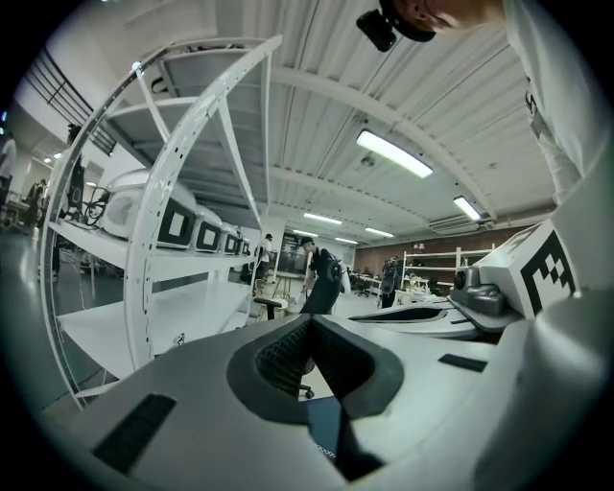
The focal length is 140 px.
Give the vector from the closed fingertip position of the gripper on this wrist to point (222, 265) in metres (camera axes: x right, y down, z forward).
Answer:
(-0.395, 0.043, 0.482)

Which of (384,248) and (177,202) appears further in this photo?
(384,248)

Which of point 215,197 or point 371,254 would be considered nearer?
point 215,197

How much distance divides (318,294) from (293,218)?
417.8 centimetres

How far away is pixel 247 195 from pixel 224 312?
79.3cm

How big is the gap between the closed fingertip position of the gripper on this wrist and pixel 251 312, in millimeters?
2604

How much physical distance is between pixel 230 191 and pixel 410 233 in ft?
18.062

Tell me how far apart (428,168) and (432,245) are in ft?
12.126

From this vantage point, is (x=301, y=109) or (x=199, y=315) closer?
(x=199, y=315)

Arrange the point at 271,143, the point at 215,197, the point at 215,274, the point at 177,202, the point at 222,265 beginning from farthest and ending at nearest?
the point at 271,143 > the point at 215,274 > the point at 215,197 > the point at 222,265 > the point at 177,202

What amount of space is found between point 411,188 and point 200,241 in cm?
349.8

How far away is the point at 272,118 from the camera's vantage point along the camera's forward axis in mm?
1620

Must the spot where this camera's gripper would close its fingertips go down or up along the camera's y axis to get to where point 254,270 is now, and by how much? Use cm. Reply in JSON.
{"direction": "down", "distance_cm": 34.2}

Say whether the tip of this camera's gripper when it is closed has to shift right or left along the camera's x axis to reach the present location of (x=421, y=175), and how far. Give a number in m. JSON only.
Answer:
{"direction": "right", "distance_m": 1.617}

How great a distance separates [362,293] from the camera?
5117 mm

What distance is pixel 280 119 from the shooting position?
1.633 meters

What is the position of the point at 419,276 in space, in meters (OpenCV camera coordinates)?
(3.725, 1.105, 4.096)

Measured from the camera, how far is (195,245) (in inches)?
23.71

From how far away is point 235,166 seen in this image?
513 millimetres

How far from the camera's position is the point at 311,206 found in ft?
15.209

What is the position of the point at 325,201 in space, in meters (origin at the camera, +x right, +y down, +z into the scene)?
(0.500, -1.213, 4.071)

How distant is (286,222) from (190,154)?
480.9cm

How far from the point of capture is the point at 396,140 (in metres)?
1.578

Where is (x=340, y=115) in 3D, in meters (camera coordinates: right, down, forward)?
(0.398, -1.616, 1.447)

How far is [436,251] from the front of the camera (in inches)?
147.65

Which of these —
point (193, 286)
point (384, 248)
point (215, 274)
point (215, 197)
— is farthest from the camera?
point (384, 248)

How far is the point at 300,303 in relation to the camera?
7.393ft
